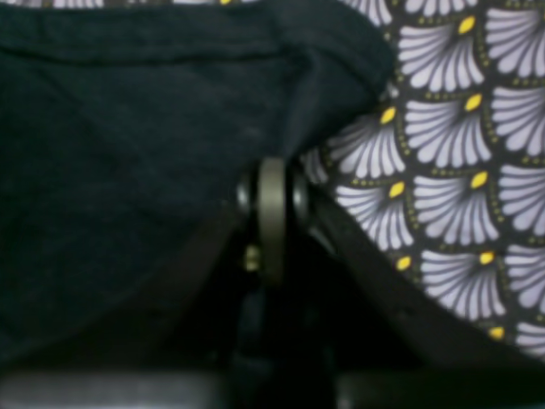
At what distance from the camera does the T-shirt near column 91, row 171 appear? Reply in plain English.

Roughly 13 centimeters.

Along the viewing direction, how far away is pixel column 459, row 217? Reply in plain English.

It's 11 centimeters away.

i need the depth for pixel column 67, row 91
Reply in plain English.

Approximately 13 centimeters.

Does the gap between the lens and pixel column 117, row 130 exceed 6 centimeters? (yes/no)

Yes

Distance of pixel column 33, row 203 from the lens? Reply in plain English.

Roughly 13 centimeters from the viewpoint.

